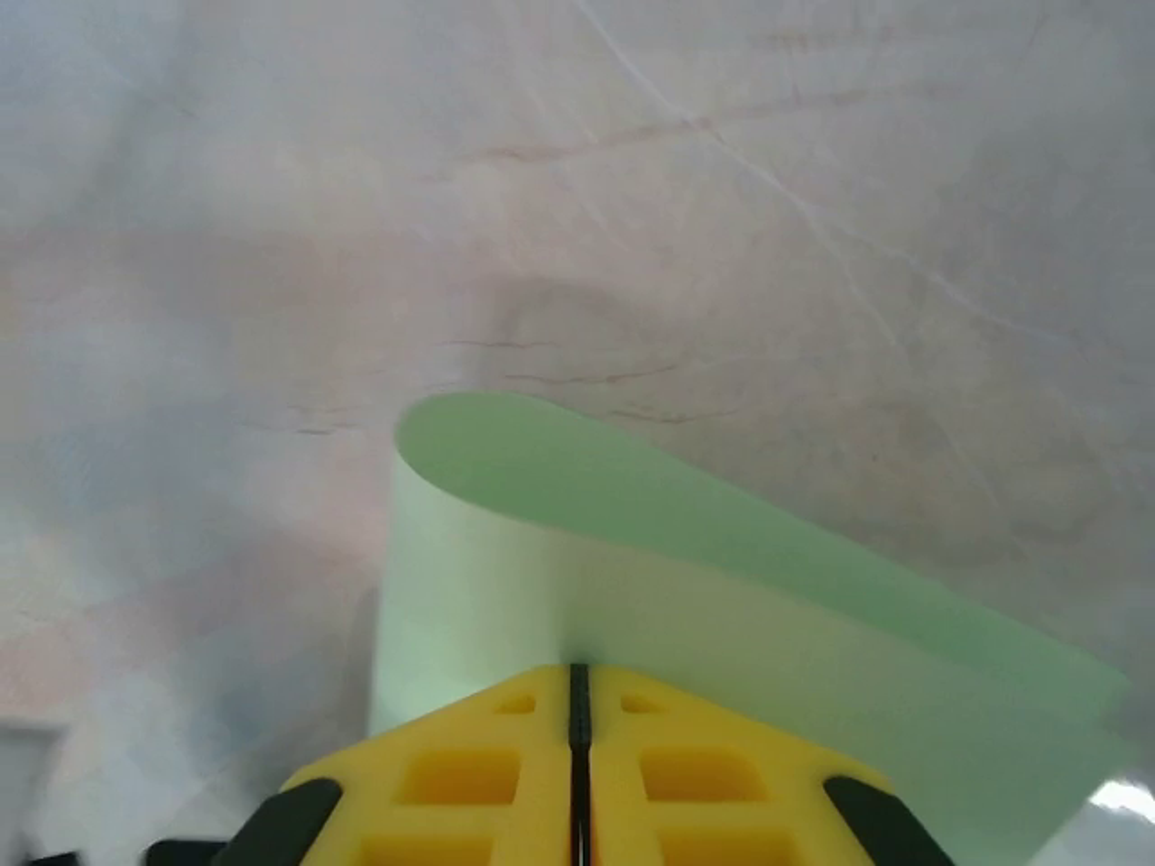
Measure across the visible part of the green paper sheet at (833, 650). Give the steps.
Physical size ≈ 9.0 cm
Edge pixels: (389, 549), (1103, 712)
Apparent size = sqrt((1103 - 389)^2 + (712 - 549)^2) = 732 px
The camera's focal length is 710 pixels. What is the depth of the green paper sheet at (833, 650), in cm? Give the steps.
Distance from the camera = focal length * physical size / apparent size = 710 * 9.0 / 732 = 8.7 cm
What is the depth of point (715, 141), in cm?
8.4
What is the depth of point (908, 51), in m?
0.071
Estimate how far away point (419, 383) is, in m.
0.119
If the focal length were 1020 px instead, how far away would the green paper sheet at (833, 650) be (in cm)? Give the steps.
Distance from the camera = focal length * physical size / apparent size = 1020 * 9.0 / 732 = 12.5 cm
